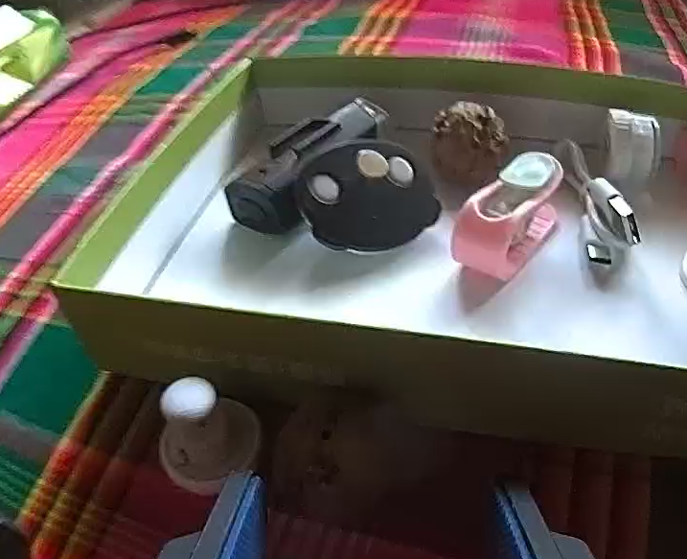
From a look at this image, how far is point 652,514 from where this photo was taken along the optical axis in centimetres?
11.9

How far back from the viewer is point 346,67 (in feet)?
0.773

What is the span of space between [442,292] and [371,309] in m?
0.022

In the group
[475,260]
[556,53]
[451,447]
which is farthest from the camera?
[556,53]

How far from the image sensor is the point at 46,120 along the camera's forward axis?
0.322 metres

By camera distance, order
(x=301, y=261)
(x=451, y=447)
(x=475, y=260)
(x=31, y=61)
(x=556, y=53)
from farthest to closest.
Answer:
(x=31, y=61), (x=556, y=53), (x=301, y=261), (x=475, y=260), (x=451, y=447)

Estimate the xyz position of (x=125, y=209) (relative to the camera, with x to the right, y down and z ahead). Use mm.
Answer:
(-67, -23, 174)

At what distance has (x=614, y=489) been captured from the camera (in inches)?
4.95

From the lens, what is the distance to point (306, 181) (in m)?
0.189

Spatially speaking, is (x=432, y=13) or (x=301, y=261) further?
(x=432, y=13)

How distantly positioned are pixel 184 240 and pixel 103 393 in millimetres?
66

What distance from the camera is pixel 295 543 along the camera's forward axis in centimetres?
12.7

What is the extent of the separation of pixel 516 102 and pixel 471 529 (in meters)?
0.168

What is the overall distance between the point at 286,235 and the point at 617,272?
11.2cm

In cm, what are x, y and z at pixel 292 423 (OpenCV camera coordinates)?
(-1.2, 3.2, 13.0)

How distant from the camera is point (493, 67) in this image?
0.217 m

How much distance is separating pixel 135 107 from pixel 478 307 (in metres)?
0.233

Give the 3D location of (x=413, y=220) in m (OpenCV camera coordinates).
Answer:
(0.022, -0.019, 0.189)

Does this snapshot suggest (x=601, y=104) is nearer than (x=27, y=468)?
No

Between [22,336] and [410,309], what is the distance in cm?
13.6

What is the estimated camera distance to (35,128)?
0.317 meters

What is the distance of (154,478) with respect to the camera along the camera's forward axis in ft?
0.470

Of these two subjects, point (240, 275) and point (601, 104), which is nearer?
point (240, 275)
